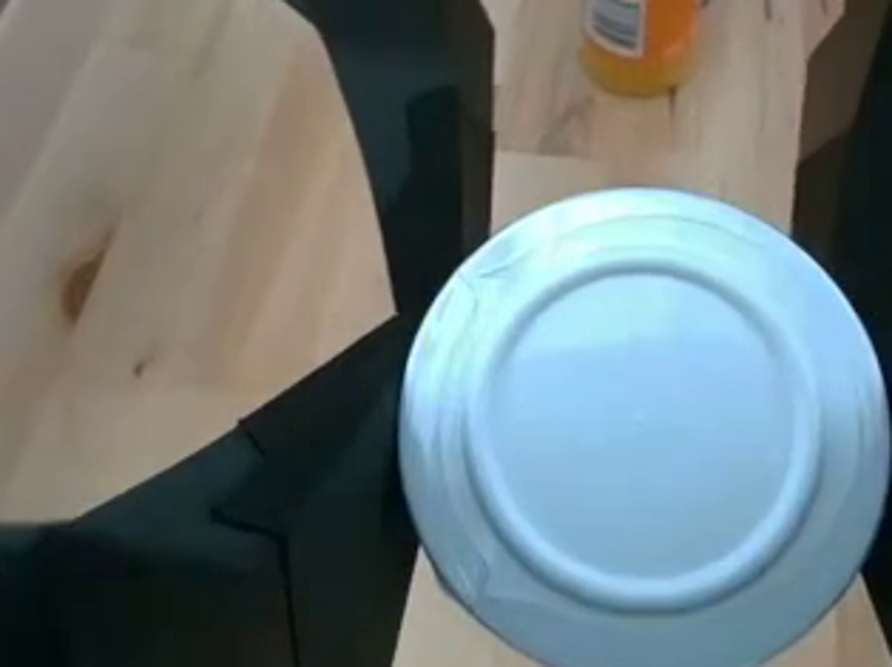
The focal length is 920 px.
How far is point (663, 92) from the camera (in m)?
0.368
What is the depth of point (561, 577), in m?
0.077
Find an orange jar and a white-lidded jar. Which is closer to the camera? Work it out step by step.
Orange jar: pixel (654, 41), depth ~ 33.8 cm
White-lidded jar: pixel (646, 418), depth ~ 8.2 cm
Compare the depths: 8.2 < 33.8
Answer: white-lidded jar
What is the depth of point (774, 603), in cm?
7.8
